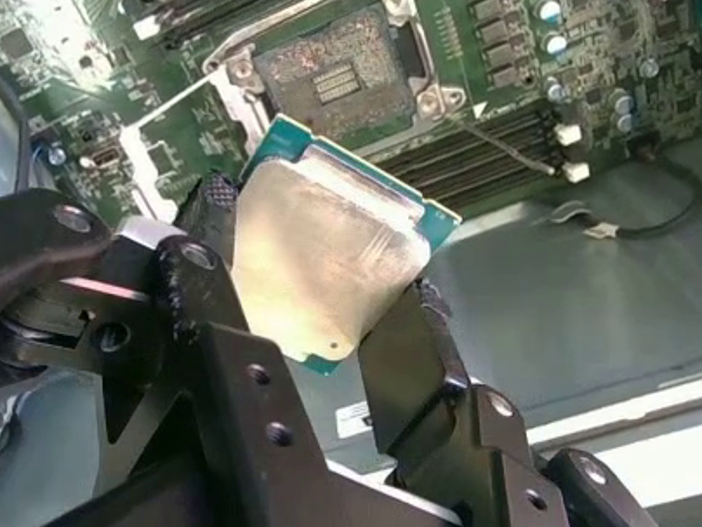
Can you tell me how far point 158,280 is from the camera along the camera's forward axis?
0.105m

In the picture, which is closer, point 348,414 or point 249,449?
point 249,449

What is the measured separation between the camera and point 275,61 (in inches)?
11.89

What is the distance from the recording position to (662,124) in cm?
33.9

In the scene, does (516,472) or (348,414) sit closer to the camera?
(516,472)

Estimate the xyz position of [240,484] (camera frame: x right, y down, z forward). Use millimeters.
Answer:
(-11, 22, 68)

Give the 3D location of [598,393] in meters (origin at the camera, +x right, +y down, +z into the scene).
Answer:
(0.083, 0.044, 0.241)

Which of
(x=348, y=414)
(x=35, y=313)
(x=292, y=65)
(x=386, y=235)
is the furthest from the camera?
(x=292, y=65)

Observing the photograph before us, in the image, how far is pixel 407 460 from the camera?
124 mm

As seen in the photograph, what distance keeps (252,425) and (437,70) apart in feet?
0.861

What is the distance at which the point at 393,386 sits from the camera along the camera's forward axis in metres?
0.139

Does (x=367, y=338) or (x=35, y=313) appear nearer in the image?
(x=35, y=313)

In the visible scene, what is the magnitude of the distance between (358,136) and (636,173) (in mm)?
130

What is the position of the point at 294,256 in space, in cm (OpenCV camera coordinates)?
(-1.2, -0.1, 14.5)

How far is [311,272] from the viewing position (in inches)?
5.78

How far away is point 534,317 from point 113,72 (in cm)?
20.9

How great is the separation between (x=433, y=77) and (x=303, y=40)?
0.059 meters

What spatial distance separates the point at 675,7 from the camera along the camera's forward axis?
31.1 centimetres

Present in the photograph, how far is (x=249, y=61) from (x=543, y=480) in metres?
0.240

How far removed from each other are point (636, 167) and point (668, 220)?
0.045m

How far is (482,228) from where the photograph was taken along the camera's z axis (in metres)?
0.354

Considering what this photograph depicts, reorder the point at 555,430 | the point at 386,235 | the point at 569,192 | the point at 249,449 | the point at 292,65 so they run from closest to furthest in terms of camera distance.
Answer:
1. the point at 249,449
2. the point at 386,235
3. the point at 555,430
4. the point at 292,65
5. the point at 569,192

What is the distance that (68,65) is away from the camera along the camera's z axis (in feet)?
0.973
